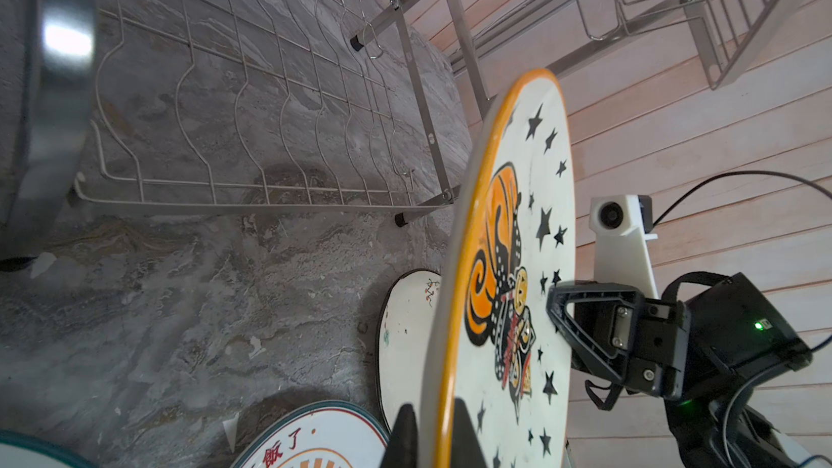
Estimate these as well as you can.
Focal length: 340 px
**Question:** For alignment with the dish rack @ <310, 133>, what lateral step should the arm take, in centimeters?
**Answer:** Approximately 12.3 cm left.

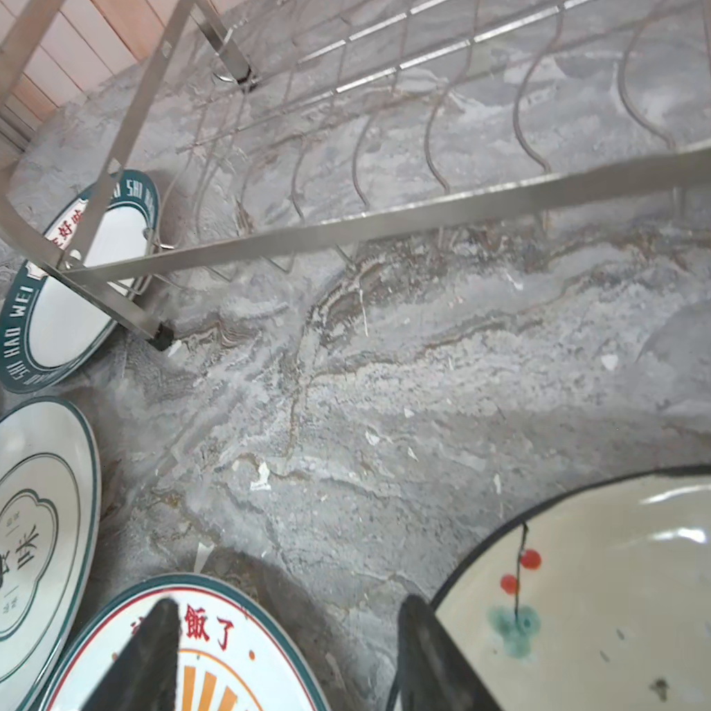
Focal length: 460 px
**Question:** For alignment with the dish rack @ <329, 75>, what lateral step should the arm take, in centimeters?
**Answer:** Approximately 2.6 cm right.

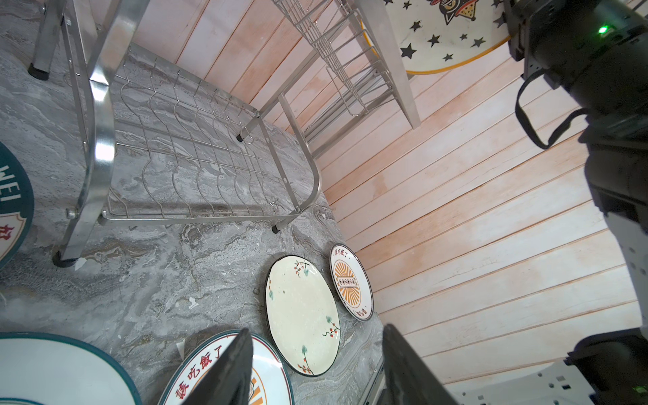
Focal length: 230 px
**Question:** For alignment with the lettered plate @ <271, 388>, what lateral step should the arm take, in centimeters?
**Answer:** Approximately 6.4 cm left.

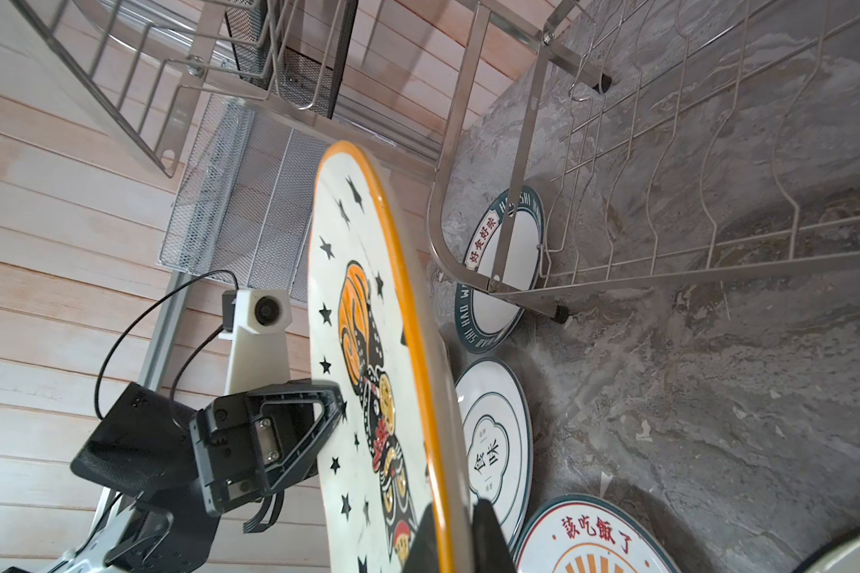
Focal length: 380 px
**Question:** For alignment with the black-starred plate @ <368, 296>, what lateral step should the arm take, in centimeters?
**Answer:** Approximately 3.7 cm left.

